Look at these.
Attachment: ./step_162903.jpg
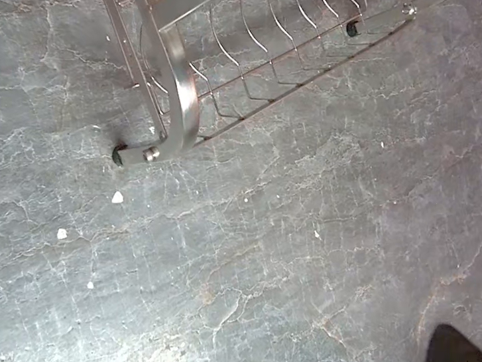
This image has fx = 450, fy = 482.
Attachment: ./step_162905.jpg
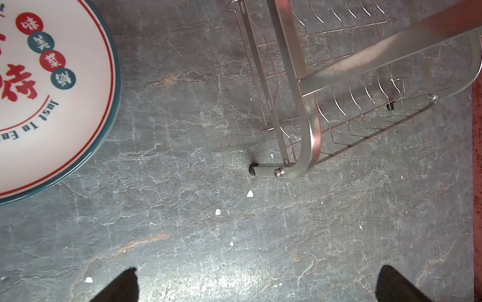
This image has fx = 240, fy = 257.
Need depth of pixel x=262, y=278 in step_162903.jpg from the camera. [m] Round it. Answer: 0.45 m
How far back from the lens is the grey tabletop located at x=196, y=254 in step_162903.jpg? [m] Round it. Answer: 0.40 m
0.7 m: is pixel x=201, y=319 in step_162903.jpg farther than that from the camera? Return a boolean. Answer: false
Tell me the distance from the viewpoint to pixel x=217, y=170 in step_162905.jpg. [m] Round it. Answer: 0.31 m
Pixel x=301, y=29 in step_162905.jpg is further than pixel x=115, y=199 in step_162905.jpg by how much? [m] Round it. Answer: 0.10 m
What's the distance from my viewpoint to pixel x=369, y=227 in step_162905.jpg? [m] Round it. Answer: 0.42 m
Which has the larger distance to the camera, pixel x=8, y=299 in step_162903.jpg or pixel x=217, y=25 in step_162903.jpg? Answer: pixel x=217, y=25 in step_162903.jpg
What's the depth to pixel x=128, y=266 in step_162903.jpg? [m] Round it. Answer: 0.37 m
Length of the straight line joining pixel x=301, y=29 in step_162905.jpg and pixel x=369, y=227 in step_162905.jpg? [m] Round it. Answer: 0.34 m
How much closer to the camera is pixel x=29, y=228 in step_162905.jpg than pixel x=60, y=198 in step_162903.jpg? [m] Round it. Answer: 0.09 m
